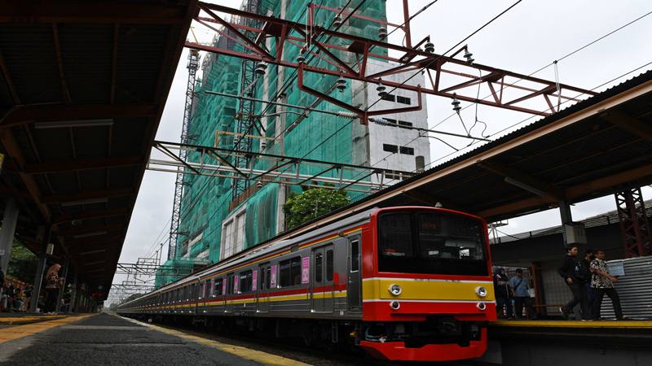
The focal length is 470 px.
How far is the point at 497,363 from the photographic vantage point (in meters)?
8.03

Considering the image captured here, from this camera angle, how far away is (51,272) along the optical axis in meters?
16.5

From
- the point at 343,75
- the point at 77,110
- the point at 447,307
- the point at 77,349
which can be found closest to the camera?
the point at 77,349

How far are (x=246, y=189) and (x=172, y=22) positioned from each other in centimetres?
4781

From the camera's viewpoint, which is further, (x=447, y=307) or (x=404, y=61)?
(x=404, y=61)

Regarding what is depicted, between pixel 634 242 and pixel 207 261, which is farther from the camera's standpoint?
pixel 207 261

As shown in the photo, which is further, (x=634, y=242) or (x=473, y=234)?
(x=634, y=242)

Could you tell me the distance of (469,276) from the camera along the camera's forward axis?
7746mm

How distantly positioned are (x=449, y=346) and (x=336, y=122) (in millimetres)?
34146

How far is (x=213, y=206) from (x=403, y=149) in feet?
110

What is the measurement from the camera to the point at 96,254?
105ft

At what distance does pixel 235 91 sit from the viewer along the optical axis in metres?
66.9

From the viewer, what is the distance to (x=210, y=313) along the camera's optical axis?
1662 centimetres

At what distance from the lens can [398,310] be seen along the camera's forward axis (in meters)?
6.86

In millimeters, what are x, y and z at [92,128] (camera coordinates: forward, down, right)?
(11336, -1322, -5610)

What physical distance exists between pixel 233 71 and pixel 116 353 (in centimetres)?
6378

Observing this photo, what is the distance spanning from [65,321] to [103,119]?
7359 millimetres

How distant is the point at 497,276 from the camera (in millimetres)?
12852

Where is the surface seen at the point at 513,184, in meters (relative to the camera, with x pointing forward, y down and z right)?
(10.32, 0.03, 4.09)

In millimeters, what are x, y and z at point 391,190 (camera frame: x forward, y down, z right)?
(12328, 202, 1714)

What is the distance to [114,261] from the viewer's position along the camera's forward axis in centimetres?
3622

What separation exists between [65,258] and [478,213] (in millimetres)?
24931

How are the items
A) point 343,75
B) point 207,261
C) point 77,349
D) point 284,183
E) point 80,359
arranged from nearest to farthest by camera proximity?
1. point 80,359
2. point 77,349
3. point 343,75
4. point 284,183
5. point 207,261
